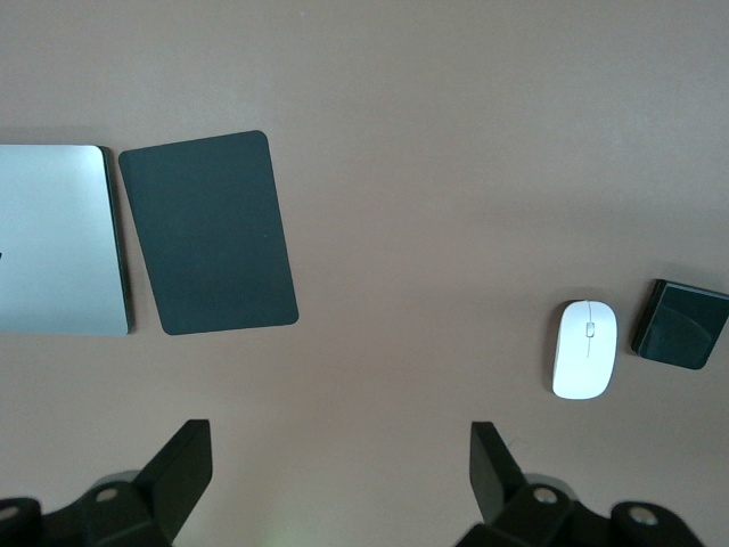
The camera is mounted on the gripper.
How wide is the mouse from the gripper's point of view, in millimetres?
60 mm
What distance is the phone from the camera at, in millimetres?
449 mm
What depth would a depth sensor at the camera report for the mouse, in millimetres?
449 mm
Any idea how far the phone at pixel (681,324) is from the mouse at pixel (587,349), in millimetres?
101 mm
